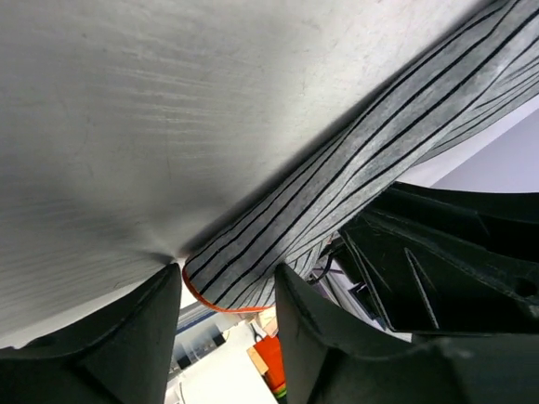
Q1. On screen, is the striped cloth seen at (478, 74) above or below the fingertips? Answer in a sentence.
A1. In the picture, the striped cloth seen at (478, 74) is above the fingertips.

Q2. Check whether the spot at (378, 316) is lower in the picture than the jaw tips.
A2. Yes.

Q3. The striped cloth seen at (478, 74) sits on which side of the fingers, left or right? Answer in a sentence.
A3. Horizontally, the striped cloth seen at (478, 74) is offset from the gripper to the right.

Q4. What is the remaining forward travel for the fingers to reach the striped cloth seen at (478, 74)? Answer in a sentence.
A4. The forward offset of the striped cloth seen at (478, 74) from the gripper's fingertips along the gripper's axis is 2.4 centimeters.

